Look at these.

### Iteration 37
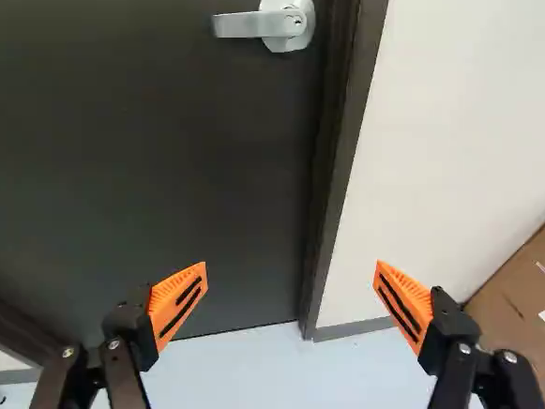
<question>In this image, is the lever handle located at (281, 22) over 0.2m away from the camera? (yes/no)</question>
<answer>Yes</answer>
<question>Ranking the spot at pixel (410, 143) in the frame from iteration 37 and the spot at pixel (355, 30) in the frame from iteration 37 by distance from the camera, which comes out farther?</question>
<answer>The spot at pixel (410, 143) in the frame from iteration 37 is farther.</answer>
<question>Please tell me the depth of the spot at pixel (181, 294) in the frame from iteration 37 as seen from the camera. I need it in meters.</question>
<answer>The camera is 0.148m from the spot at pixel (181, 294) in the frame from iteration 37.</answer>

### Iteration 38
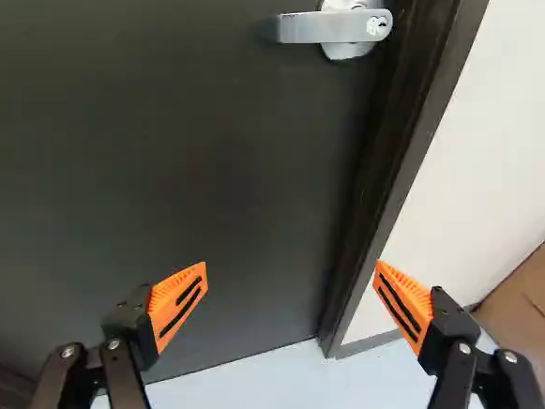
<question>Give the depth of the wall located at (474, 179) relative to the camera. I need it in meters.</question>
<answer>I'd estimate 0.394m.</answer>
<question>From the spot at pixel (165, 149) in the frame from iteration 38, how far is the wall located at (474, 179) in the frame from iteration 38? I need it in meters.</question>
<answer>They're about 0.529m apart.</answer>

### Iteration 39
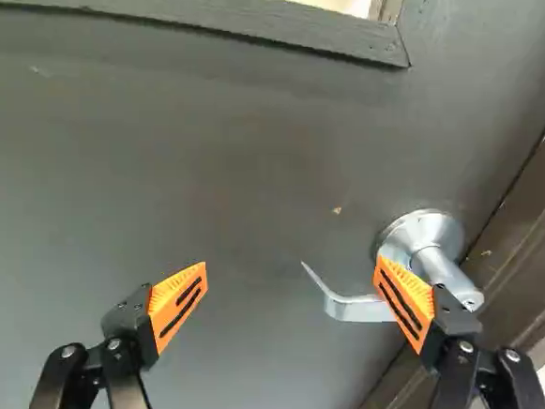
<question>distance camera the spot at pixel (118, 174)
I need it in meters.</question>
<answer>About 0.182m from the camera.</answer>

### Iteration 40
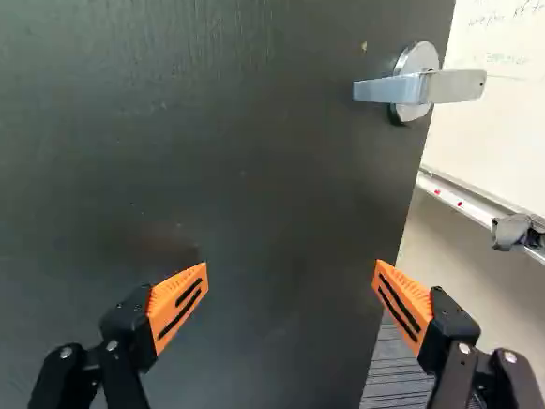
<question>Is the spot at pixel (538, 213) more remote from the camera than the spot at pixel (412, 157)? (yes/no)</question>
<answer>Yes</answer>
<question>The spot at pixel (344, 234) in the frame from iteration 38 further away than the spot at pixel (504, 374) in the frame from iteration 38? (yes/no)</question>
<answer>Yes</answer>

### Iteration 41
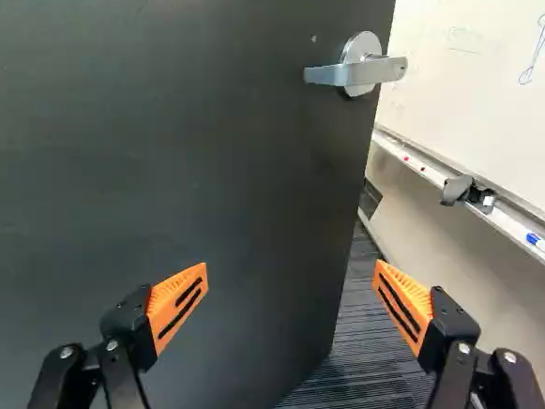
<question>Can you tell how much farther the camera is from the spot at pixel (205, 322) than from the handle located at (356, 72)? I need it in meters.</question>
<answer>Around 0.115m deeper.</answer>
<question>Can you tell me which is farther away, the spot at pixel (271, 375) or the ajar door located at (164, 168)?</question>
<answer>Probably the spot at pixel (271, 375).</answer>

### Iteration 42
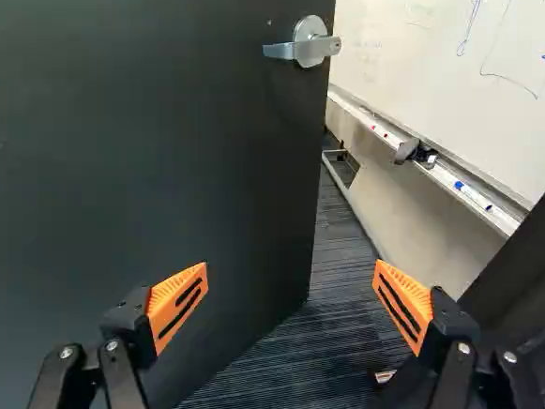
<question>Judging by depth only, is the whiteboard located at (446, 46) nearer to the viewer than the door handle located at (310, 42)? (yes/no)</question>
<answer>No</answer>
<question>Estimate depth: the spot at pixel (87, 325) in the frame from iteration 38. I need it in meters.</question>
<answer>Somewhere near 0.521m.</answer>
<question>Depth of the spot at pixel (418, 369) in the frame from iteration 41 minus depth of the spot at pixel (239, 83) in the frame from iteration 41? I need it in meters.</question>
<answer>Around 0.551m deeper.</answer>
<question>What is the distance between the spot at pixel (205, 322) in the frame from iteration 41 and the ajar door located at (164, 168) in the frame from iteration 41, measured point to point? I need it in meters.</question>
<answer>Around 0.281m.</answer>
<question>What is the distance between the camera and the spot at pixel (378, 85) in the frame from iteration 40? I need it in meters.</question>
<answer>The spot at pixel (378, 85) in the frame from iteration 40 sits about 0.206m away.</answer>
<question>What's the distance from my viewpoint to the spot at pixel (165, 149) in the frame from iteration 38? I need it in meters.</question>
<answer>About 0.326m.</answer>
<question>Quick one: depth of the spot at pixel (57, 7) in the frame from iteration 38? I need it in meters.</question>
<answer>Looks like 0.227m.</answer>
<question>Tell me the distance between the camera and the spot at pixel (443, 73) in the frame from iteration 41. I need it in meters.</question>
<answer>It's roughly 0.757m from the lens.</answer>
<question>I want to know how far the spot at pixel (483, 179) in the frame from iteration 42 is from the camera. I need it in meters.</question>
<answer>Close to 0.563m.</answer>
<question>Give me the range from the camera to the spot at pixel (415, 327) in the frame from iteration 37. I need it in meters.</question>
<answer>0.118m, roughly.</answer>
